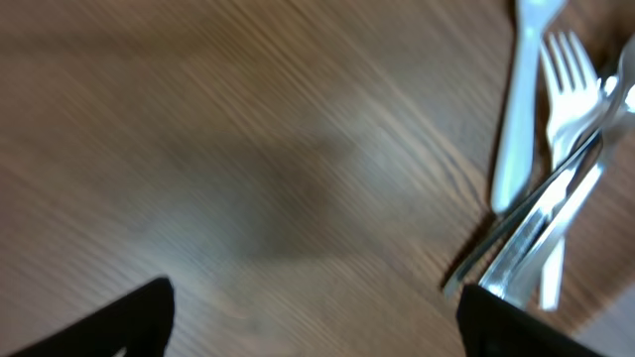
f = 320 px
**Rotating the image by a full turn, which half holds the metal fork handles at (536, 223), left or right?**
Right

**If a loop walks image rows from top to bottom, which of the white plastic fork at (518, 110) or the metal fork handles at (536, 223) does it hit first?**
The white plastic fork

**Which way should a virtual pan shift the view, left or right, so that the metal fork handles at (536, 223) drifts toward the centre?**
Right

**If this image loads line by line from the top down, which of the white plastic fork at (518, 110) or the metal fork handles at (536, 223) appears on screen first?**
The white plastic fork

